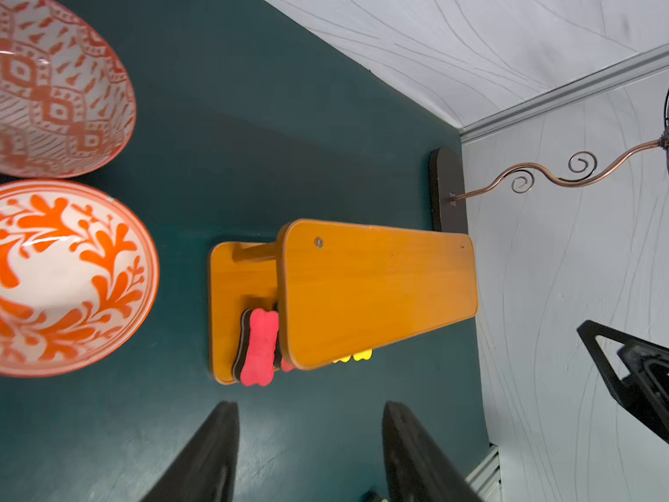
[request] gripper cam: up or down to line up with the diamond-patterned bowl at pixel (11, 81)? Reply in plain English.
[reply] Should be up.
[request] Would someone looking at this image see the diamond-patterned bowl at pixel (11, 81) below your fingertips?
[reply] No.
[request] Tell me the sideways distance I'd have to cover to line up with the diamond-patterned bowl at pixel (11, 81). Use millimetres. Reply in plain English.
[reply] My estimate is 217 millimeters left.
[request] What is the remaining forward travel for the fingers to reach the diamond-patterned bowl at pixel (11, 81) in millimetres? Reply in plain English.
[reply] The diamond-patterned bowl at pixel (11, 81) is 180 millimeters ahead.
